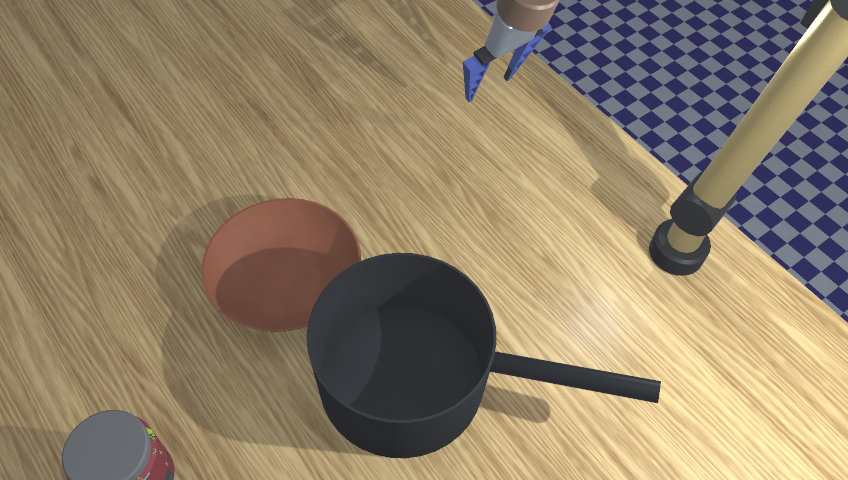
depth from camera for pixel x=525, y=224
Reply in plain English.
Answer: 103.2 centimeters, roughly.
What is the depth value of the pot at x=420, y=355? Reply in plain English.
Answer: Approximately 91.4 centimeters.
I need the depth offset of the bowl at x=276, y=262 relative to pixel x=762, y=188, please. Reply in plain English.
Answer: Roughly -99.1 centimeters.
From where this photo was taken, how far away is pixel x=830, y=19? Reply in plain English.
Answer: The depth is 65.7 centimeters.
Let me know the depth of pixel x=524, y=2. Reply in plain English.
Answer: It's about 84.0 centimeters away.
